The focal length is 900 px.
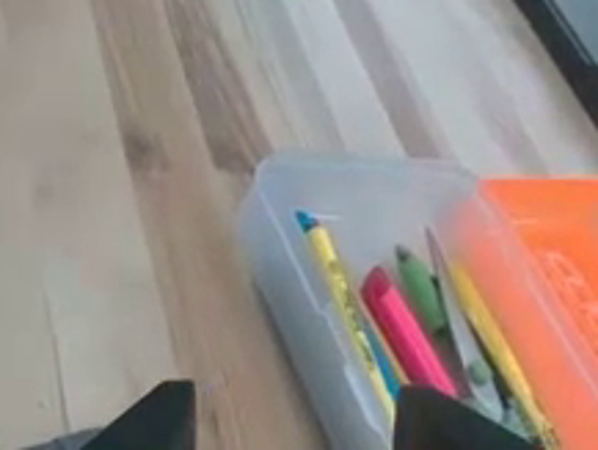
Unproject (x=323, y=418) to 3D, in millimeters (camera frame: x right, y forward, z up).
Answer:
(8, 320, -69)

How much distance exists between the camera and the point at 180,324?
0.319 m

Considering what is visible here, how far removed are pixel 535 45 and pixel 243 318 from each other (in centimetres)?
45.4

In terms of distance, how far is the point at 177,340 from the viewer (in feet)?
1.029

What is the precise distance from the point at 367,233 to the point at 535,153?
0.718ft

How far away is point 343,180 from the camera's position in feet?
1.256

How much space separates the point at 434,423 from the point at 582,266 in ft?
1.422

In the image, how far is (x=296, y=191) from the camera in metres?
0.369

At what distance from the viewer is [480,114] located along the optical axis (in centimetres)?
57.9

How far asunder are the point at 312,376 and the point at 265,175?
0.264 ft

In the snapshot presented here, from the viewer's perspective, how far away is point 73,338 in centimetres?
28.7

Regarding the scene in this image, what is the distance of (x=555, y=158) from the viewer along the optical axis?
59.7 centimetres

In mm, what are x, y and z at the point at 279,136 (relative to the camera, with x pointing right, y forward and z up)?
(-10, 434, 42)

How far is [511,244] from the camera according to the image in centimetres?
42.0

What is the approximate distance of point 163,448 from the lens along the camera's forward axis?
8.3 cm

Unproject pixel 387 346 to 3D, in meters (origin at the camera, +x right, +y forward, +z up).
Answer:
(0.034, 0.363, -0.049)
